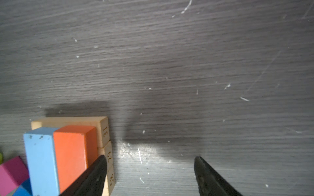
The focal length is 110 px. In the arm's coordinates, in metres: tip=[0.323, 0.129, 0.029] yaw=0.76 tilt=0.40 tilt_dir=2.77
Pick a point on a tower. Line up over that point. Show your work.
Tower: at (71, 144)
Going straight down, the gripper lands at: (153, 149)
Gap right in the picture ≈ -0.065 m
Gap up in the picture ≈ 0.014 m
Picture right, in the arm's axes = (cos(yaw), sin(yaw)) = (cos(0.76), sin(0.76)) = (0.725, 0.689)
Picture up, in the arm's axes = (-sin(yaw), cos(yaw)) = (-0.689, 0.725)
Move = gap right × picture right + gap up × picture up = -0.065 × (0.725, 0.689) + 0.014 × (-0.689, 0.725) = (-0.057, -0.035) m
New position = tip + move = (0.323, 0.129) + (-0.057, -0.035) = (0.266, 0.094) m
Length of the move = √((-0.057)² + (-0.035)²) = 0.067 m
Lined up to begin with (within 0.02 m)? 0.067 ≥ 0.02, so no
